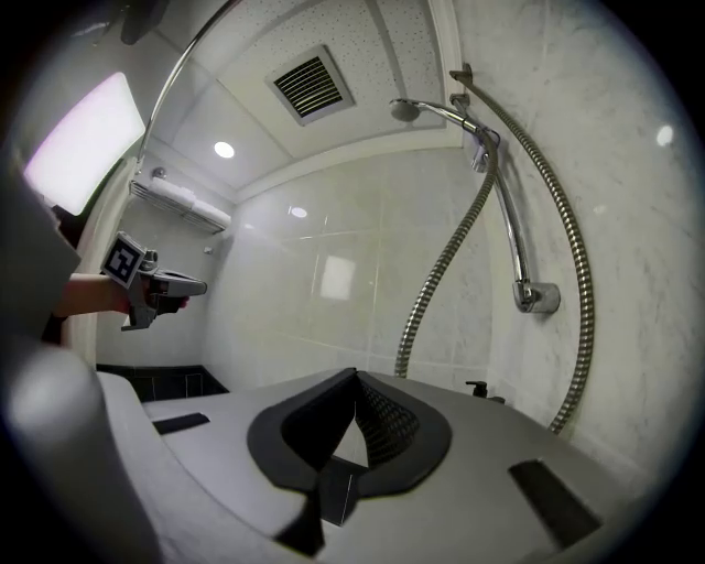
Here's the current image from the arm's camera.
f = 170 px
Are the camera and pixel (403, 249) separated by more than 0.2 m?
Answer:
Yes
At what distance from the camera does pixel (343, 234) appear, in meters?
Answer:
0.594 m
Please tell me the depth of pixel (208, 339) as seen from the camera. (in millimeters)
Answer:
835 mm
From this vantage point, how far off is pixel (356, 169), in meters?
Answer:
0.650 m
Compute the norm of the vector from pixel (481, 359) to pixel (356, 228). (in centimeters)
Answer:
56.4 cm
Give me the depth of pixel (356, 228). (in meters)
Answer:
0.578 m
